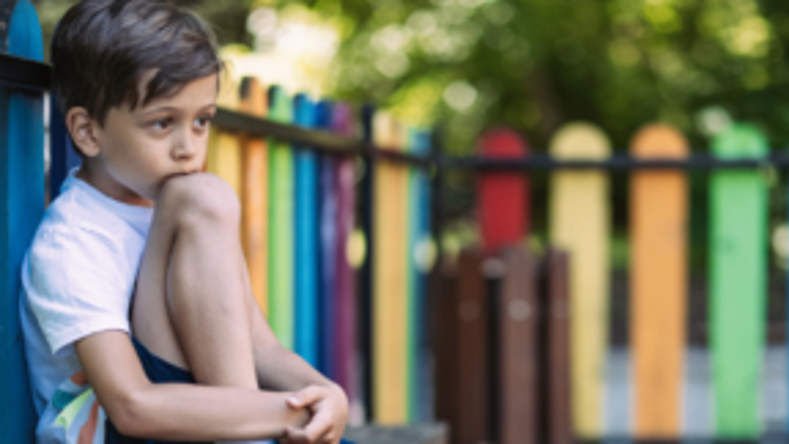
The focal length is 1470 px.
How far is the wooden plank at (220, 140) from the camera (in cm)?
362.5
